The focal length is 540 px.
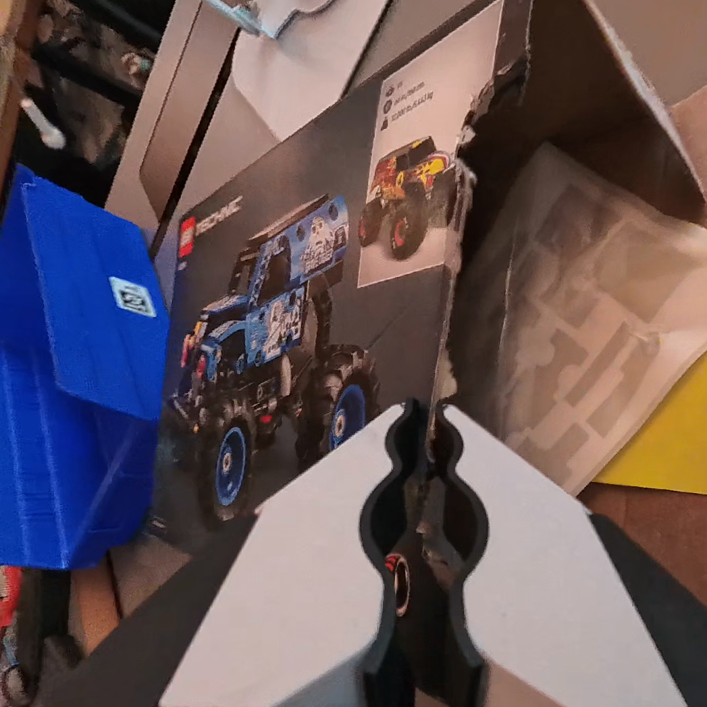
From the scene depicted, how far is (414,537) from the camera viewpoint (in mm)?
144

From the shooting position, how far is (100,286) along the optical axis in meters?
0.50

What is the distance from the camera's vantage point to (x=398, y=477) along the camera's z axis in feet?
0.33

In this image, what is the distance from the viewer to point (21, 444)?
0.58m

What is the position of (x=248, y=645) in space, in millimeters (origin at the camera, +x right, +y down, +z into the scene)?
(-13, 39, 67)

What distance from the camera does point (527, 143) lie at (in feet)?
0.66

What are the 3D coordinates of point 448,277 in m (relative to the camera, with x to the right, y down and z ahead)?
(0.027, -0.019, 0.151)

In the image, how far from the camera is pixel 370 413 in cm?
16.7

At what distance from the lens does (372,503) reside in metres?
0.09

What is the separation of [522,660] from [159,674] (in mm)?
46

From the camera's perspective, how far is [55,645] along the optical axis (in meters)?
0.49

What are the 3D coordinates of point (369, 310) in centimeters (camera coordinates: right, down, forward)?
(0.7, -1.1, 17.8)

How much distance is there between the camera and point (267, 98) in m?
0.45
